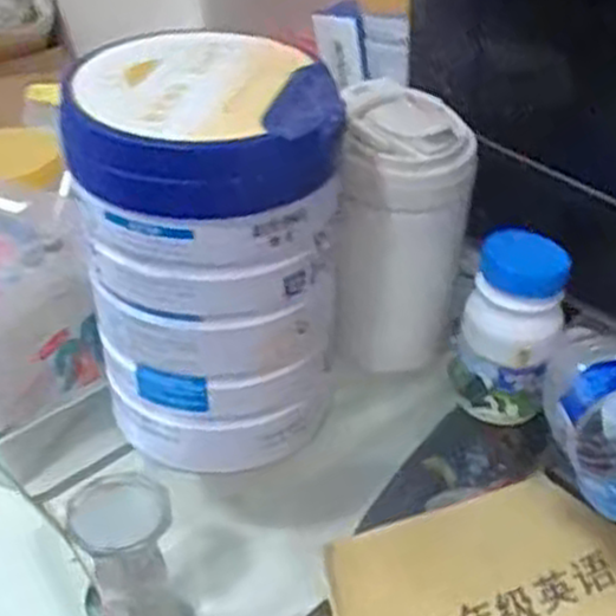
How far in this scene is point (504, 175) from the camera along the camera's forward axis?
0.54 meters

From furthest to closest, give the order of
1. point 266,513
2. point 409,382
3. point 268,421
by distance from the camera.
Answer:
1. point 409,382
2. point 266,513
3. point 268,421

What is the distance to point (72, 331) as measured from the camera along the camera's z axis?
619 mm

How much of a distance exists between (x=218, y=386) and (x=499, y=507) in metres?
0.20

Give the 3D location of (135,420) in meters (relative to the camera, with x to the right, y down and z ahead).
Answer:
(-0.092, 0.061, 0.513)

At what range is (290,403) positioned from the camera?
1.625 ft

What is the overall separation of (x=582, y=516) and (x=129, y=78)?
0.35 m

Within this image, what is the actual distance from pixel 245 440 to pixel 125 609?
4.74 inches

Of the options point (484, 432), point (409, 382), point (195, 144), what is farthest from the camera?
point (409, 382)

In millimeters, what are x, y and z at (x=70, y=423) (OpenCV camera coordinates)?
(-161, 80, 654)

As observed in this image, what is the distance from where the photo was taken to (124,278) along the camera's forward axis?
17.45 inches

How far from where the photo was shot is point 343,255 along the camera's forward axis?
1.652 feet

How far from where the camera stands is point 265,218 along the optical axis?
16.39 inches

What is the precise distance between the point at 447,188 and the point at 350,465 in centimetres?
25.9

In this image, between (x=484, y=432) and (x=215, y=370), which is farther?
(x=484, y=432)

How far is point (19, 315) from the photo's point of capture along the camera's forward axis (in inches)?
22.47

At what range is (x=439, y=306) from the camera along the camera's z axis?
547 millimetres

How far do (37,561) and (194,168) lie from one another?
10.85 inches

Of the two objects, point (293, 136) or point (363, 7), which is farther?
point (363, 7)

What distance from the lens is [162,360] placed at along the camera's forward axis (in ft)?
1.53

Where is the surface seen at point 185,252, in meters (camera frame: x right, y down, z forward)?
(-0.053, -0.024, 0.419)

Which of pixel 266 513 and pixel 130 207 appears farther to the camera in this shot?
pixel 266 513
